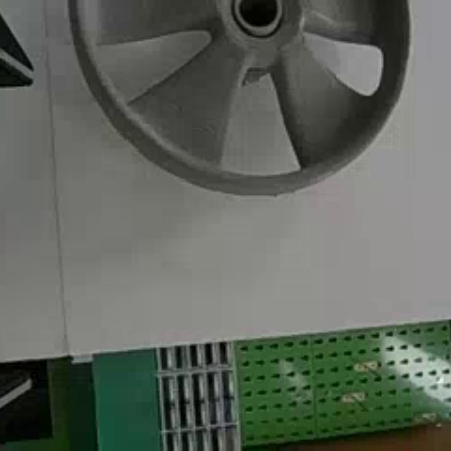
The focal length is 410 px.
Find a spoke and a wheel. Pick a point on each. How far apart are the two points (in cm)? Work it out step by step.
Spoke: pixel (134, 21), depth: about 32.5 cm
Wheel: pixel (171, 123), depth: about 32.5 cm
Gap in the image plane: about 8.8 cm
Depth gap = 32.5 - 32.5 = 0.0 cm
Straight-line distance = sqrt(gap in the image plane^2 + depth gap^2) = sqrt(8.8^2 + 0.0^2) = 8.8 cm
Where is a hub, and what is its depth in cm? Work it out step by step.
Position in the image: (264, 21)
Edges: (237, 18), (280, 18)
Span in the image = 280 - 237 = 43 px
Real span: about 3.5 cm
Distance = focal length * real span / span in the image = 410 * 3.5 / 43 = 33.4 cm
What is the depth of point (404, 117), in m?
0.447
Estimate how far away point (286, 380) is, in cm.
132.2
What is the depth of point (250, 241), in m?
0.433
